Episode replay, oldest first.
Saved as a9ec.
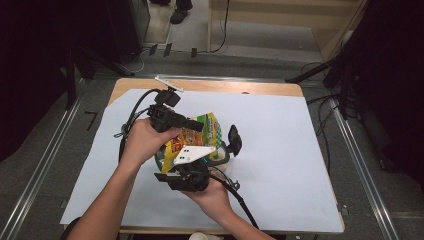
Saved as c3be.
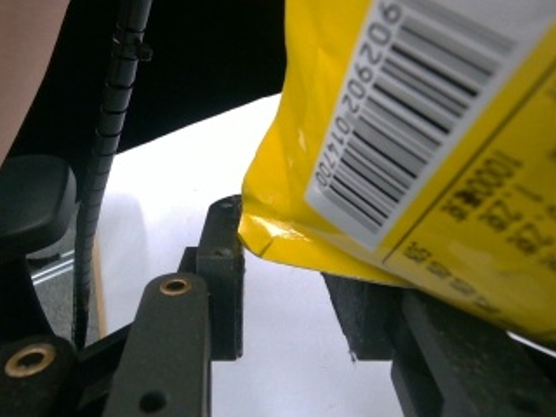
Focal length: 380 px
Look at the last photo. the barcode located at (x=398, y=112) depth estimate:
50 mm
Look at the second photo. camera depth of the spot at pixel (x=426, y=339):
65 mm
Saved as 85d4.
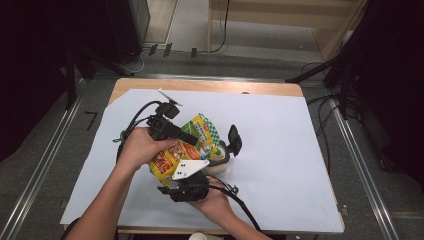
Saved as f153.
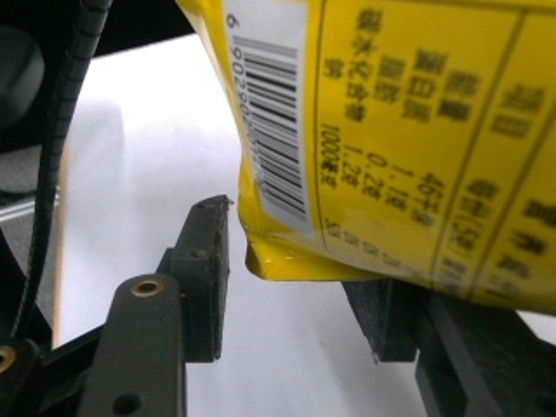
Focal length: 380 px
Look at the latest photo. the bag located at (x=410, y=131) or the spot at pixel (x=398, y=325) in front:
the bag located at (x=410, y=131)
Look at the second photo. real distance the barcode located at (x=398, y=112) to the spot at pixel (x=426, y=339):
39 mm
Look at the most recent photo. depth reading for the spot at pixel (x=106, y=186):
213 mm
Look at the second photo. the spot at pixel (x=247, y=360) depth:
203 mm
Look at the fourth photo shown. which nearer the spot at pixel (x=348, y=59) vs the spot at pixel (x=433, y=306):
the spot at pixel (x=348, y=59)
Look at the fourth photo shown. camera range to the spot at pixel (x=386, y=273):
69 mm
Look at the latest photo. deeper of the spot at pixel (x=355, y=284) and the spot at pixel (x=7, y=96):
the spot at pixel (x=7, y=96)
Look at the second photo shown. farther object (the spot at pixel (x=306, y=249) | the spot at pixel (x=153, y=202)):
the spot at pixel (x=153, y=202)
